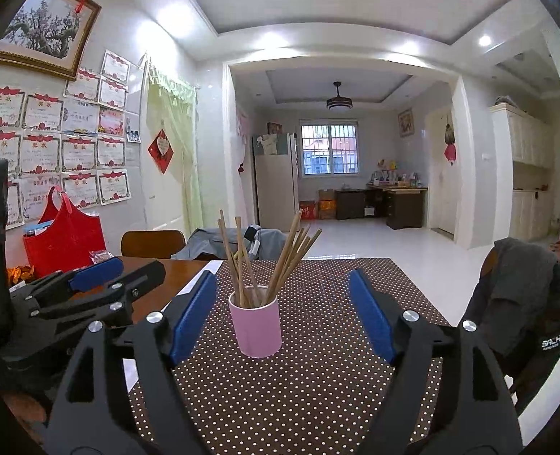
Q: Estimate the camera's range to the surface at <292, 138>. (Unit: m) Leave out the unit.
A: 3.66
Q: How far is the surface at <133, 169> from me, looking through this camera? (Unit: m) Leave out the unit.
A: 1.25
Q: Compare the surface at <187, 160> with the surface at <235, 141>: which one is closer to the camera?
A: surface at <187, 160>
Q: Next: the surface at <338, 185> or the surface at <254, 217>, which is closer to the camera?
A: surface at <254, 217>
Q: I'm wondering how far the surface at <304, 126> is from the surface at <292, 138>. (Unit: m) Leave out the unit.
A: 1.34
Q: Would you say the surface at <304, 126> sits under 9m away from the camera?
A: Yes
